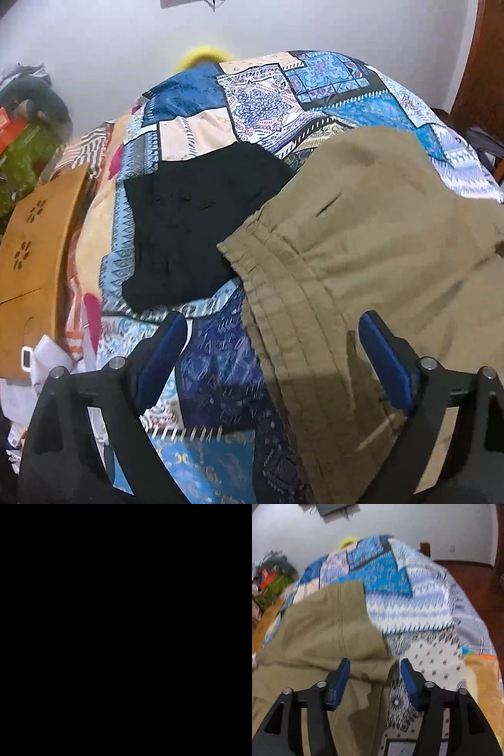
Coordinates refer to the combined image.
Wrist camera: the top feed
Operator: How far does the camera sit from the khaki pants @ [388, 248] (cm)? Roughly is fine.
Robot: 14
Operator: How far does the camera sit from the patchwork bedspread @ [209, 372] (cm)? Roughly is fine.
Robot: 19
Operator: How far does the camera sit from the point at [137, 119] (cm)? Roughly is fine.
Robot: 47
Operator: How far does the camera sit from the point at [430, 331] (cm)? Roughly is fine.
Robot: 11
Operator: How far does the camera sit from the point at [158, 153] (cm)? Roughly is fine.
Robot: 39
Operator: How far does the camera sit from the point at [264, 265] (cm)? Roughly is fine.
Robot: 20
